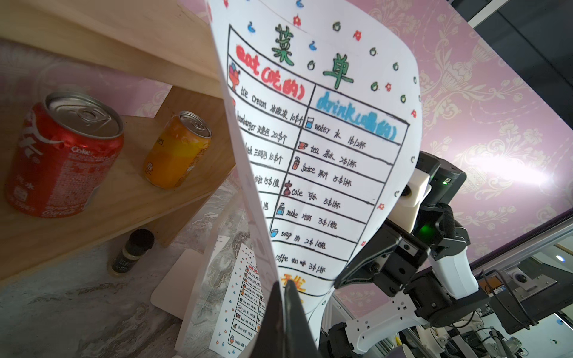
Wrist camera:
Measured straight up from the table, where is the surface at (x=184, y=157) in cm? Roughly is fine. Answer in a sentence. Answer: It's 29 cm up.
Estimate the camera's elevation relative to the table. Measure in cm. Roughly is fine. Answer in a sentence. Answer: It's 48 cm up.
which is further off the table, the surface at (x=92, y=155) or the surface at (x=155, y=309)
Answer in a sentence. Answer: It's the surface at (x=92, y=155).
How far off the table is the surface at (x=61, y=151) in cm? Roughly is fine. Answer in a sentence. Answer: It's 31 cm up.
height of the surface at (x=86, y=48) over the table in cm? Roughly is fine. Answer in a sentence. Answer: It's 42 cm up.
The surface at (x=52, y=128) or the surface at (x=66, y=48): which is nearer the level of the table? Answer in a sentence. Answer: It's the surface at (x=52, y=128).
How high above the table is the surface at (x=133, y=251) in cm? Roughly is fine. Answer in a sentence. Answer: Its height is 9 cm.
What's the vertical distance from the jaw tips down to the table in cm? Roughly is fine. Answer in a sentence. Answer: I'd estimate 41 cm.
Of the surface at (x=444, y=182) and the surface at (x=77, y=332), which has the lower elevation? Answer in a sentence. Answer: It's the surface at (x=77, y=332).
